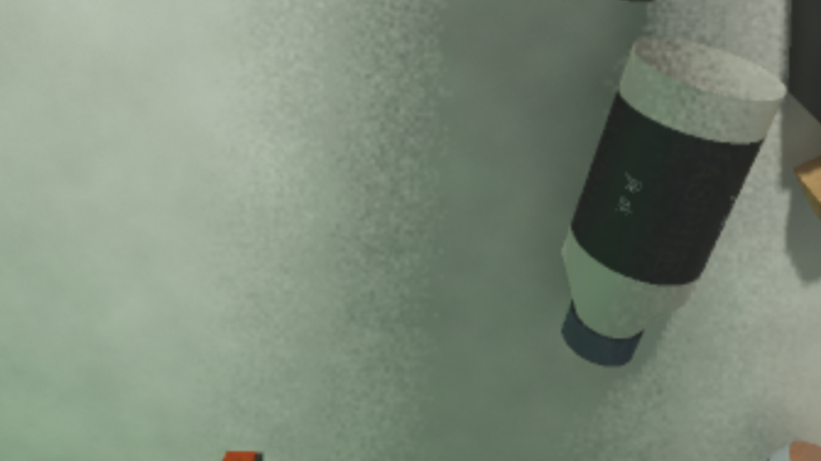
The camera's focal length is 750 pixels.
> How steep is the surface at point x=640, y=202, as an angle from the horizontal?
31 deg
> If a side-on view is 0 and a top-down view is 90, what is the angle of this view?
56 deg
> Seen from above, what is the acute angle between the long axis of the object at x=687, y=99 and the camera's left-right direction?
80 deg
